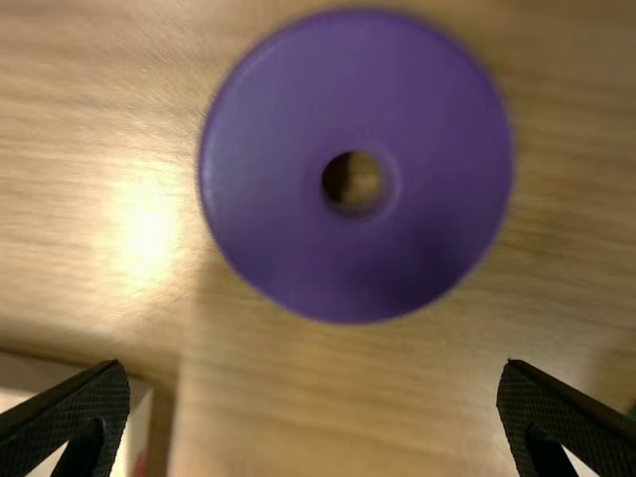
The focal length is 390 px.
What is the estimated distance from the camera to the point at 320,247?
0.095 m

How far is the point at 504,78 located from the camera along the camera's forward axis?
0.099m

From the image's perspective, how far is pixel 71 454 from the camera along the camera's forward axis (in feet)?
0.266

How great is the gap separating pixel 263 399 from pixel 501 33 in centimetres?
12.9

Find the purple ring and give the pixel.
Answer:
[263, 189]

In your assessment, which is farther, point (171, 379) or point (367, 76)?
point (171, 379)

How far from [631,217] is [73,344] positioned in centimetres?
17.5

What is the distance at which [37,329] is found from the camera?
124mm

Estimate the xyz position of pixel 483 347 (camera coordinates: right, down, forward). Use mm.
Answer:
(55, 34, 123)

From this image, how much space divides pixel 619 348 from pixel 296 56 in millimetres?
132

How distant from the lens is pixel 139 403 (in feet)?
0.401

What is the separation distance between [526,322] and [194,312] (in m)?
0.104

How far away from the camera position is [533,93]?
3.92 inches

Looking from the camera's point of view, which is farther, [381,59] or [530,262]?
[530,262]

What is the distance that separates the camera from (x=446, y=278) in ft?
0.328

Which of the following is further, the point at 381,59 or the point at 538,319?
the point at 538,319

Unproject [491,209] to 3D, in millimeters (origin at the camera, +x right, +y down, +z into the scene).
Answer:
(44, -8, 94)

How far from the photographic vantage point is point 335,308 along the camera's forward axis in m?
0.100
